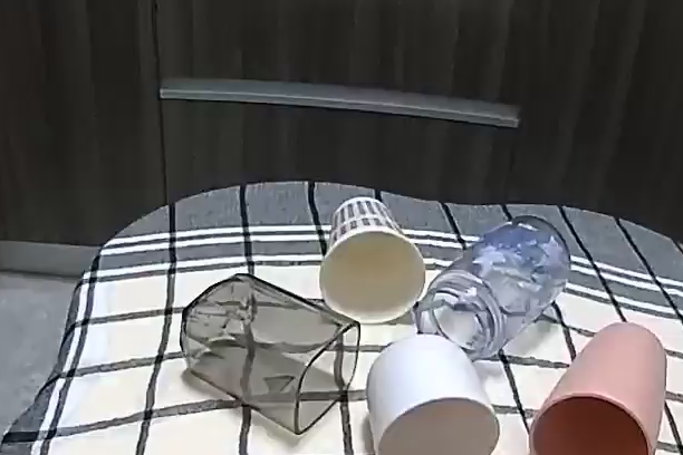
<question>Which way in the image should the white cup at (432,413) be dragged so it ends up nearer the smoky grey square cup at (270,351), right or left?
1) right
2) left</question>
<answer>2)</answer>
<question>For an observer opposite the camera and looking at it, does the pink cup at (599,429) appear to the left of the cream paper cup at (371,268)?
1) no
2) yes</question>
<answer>2)</answer>
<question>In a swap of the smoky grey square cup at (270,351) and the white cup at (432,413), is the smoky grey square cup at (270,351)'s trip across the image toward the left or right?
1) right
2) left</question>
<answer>1)</answer>
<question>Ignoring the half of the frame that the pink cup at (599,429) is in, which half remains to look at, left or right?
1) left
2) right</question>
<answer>1)</answer>
